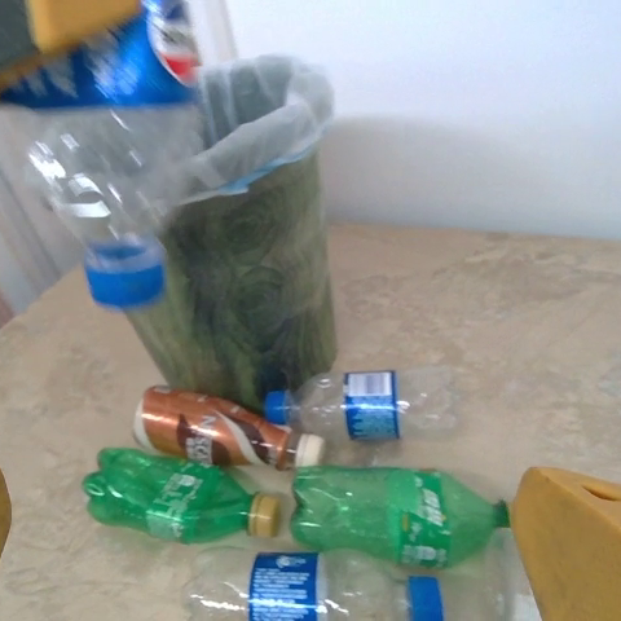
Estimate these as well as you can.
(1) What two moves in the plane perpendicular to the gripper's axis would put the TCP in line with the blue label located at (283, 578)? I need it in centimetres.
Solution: Move 1.4 centimetres right and 21.2 centimetres down.
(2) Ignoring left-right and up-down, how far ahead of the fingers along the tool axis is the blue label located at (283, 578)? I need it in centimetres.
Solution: 13.2 centimetres.
